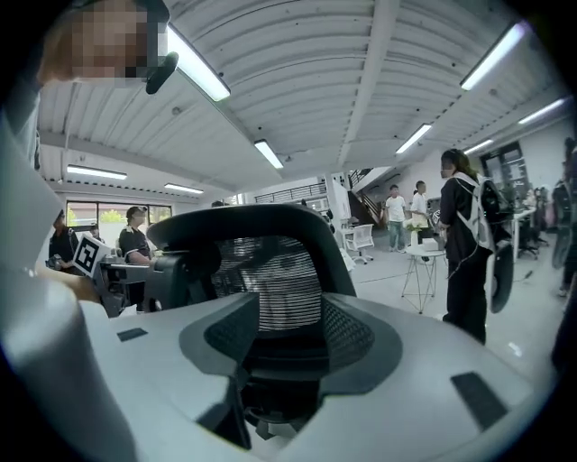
<question>Where along the depth axis is the spot at <233, 150>, counting from the camera (m)? Tell me briefly.</question>
<answer>About 2.58 meters from the camera.</answer>
<question>Estimate depth: the spot at <225, 180>. [m] Tell me briefly.</question>
<answer>Around 4.14 meters.</answer>
<question>Am I right that the spot at <399, 126> is closer to the camera than the spot at <185, 177>, or not? Write 1 for yes and 0 for no.</question>
<answer>1</answer>
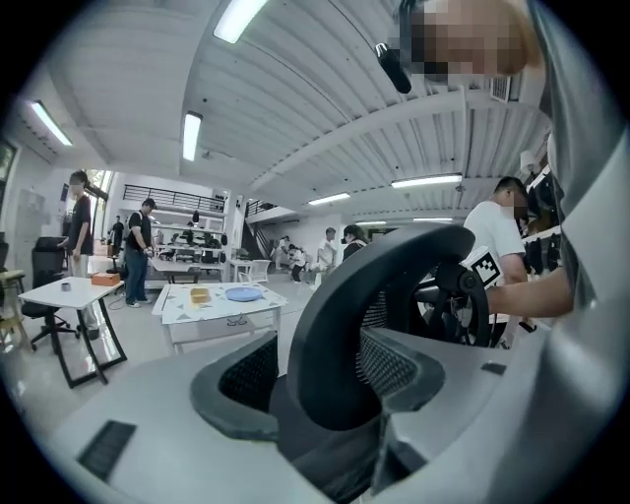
<question>Where along the depth axis is the spot at <416, 209>, counting from the camera (m)? Tell me briefly.</question>
<answer>About 4.26 meters from the camera.</answer>
<question>Estimate depth: the spot at <268, 117>. [m] Tell me briefly.</question>
<answer>Around 1.56 meters.</answer>
<question>Am I right that the spot at <232, 263> is closer to the camera than the spot at <315, 146>, or not? Write 1 for yes and 0 for no.</question>
<answer>0</answer>
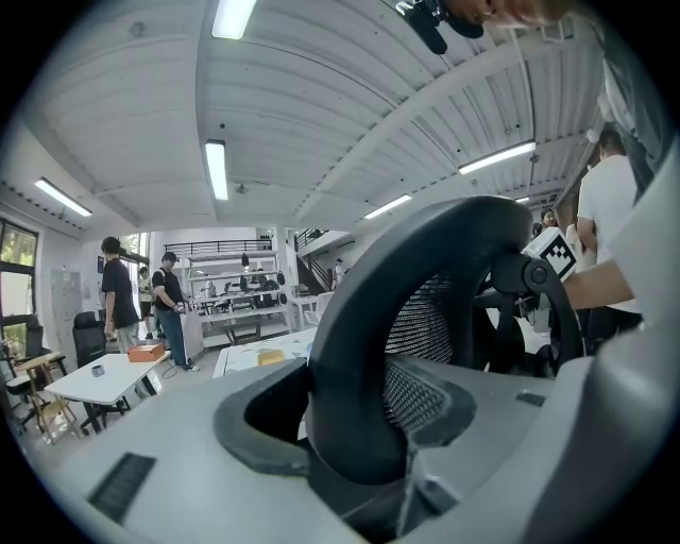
<question>Where along the depth axis is the spot at <347, 190>, counting from the camera (m)? Tell me briefly.</question>
<answer>About 3.09 meters from the camera.</answer>
<question>Estimate depth: the spot at <354, 182>. [m] Tell me briefly.</question>
<answer>Around 2.79 meters.</answer>
<question>Am I right that the spot at <316, 218> is closer to the camera than the spot at <260, 172>, or not? Write 1 for yes and 0 for no.</question>
<answer>0</answer>
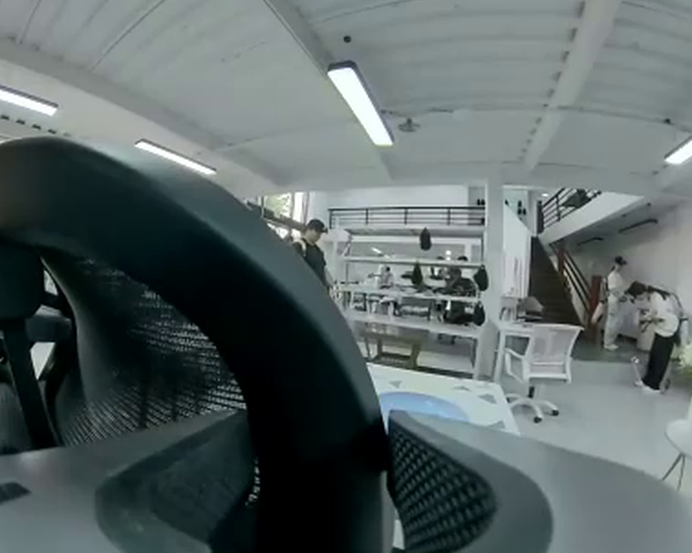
<question>Where along the depth axis is the spot at <282, 173>, counting from the camera (m)? Tell me briefly.</question>
<answer>About 4.53 meters from the camera.</answer>
<question>Estimate depth: the spot at <480, 337>. [m] Tell me briefly.</question>
<answer>Around 3.27 meters.</answer>
<question>Am I right that the spot at <345, 92> is closer to the camera than the spot at <454, 213>, or not? Write 1 for yes and 0 for no.</question>
<answer>1</answer>
